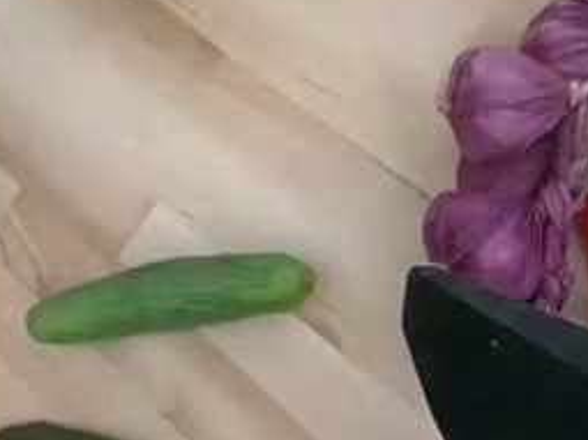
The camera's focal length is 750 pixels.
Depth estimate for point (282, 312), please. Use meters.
Depth: 0.390 m.
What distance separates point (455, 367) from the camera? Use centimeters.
That's 10.3 cm.
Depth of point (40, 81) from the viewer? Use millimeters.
It's roughly 451 mm from the lens.
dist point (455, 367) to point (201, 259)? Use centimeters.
Around 30.4 cm.
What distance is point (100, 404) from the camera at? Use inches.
Somewhere near 16.9 in.
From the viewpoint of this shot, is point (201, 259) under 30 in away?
Yes
